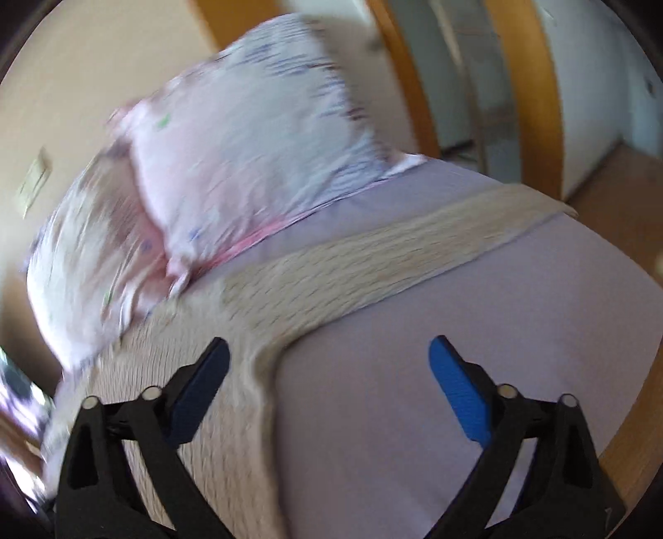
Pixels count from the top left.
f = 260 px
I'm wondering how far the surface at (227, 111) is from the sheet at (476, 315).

Around 410 mm.

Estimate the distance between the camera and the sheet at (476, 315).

Around 174 mm.

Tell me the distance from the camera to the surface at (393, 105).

Around 497 mm.

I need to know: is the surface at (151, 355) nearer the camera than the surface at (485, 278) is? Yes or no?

No.

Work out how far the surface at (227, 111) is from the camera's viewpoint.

Around 308 mm.

